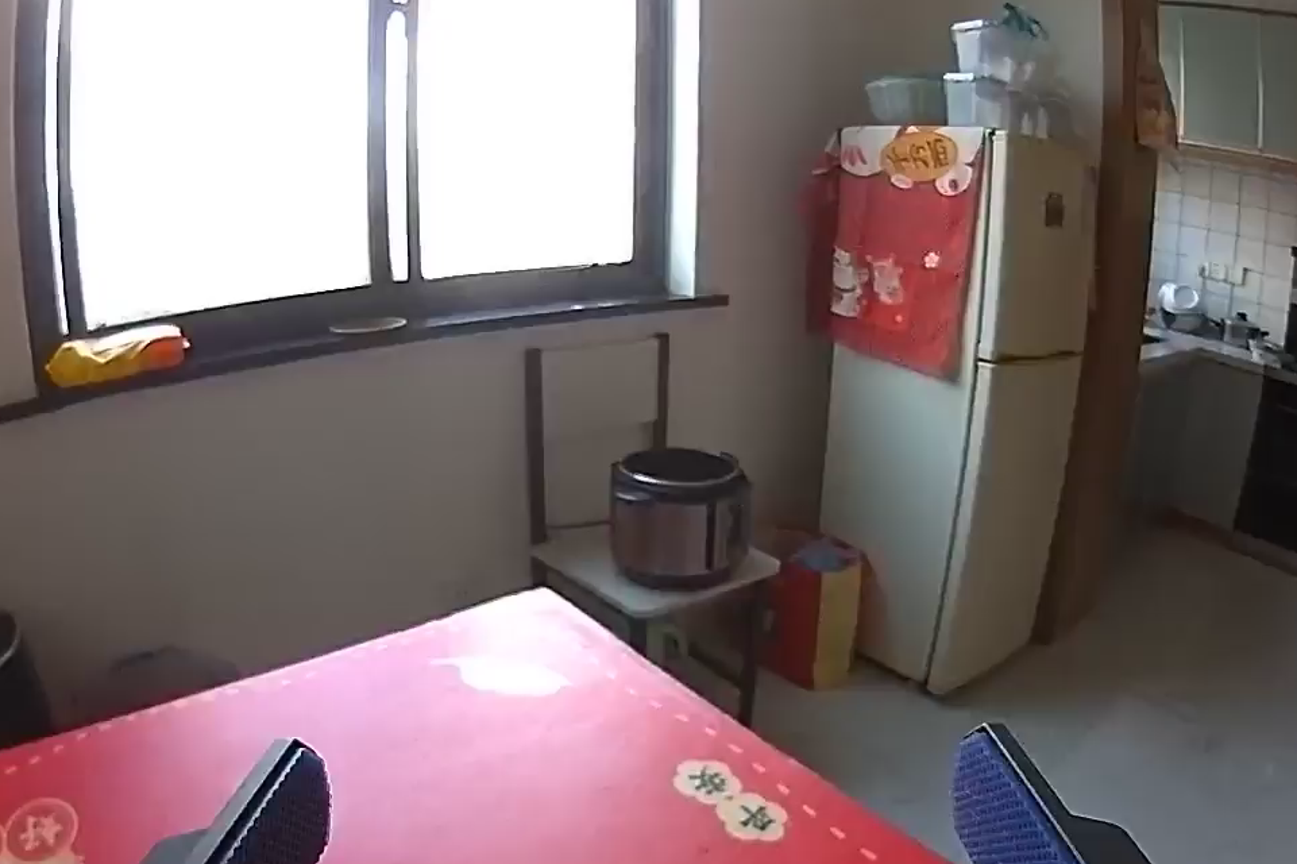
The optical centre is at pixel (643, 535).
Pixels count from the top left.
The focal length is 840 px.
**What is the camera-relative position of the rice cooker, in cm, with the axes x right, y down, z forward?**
[9.0, -4.2, 152.4]

